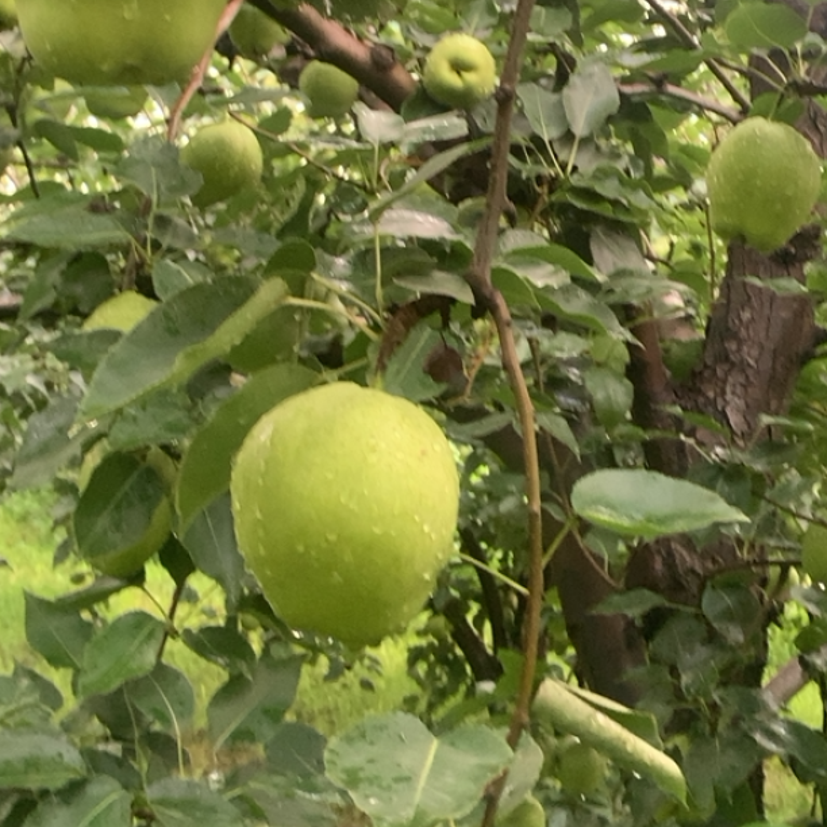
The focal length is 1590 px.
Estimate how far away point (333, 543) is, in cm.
55.0
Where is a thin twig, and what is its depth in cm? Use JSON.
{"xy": [534, 562], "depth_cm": 53.5}
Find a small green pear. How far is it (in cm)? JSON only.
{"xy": [762, 184], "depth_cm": 98.5}
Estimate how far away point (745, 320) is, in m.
1.293
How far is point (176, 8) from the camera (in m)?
0.569
